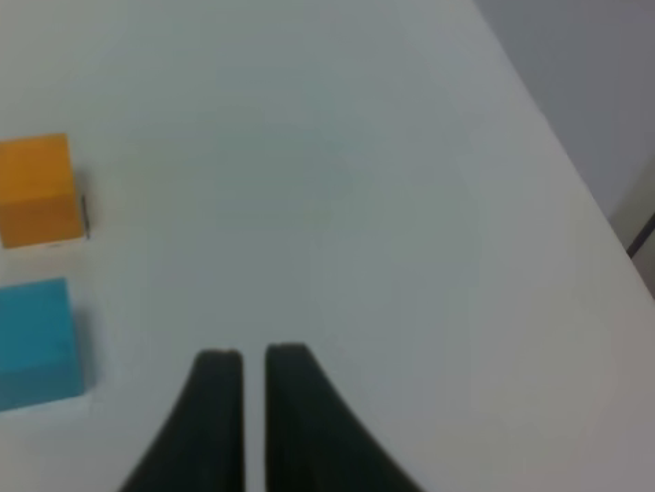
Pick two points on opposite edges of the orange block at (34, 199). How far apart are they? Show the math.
Real size ≈ 5.5 cm
Endpoints: (25, 137), (41, 242)
Size in pixels = √((41 − 25)² + (242 − 137)²) = 106 px
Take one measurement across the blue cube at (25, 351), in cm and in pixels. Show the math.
Real size ≈ 5.3 cm
Endpoints: (14, 286), (34, 403)
Size in pixels = √((34 − 14)² + (403 − 286)²) = 119 px
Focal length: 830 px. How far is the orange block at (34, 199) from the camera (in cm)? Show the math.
Depth = focal length × real size / size in pixels = 830 × 5.5 / 106 = 43.1 cm
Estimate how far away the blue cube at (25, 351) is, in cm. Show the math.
Depth = focal length × real size / size in pixels = 830 × 5.3 / 119 = 37.0 cm
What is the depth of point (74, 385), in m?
0.38
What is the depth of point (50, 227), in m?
0.43
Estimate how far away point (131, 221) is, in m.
0.45
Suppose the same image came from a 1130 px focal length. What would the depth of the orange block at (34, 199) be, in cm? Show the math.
Depth = focal length × real size / size in pixels = 1130 × 5.5 / 106 = 58.6 cm
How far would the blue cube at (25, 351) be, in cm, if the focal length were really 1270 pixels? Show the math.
Depth = focal length × real size / size in pixels = 1270 × 5.3 / 119 = 56.6 cm
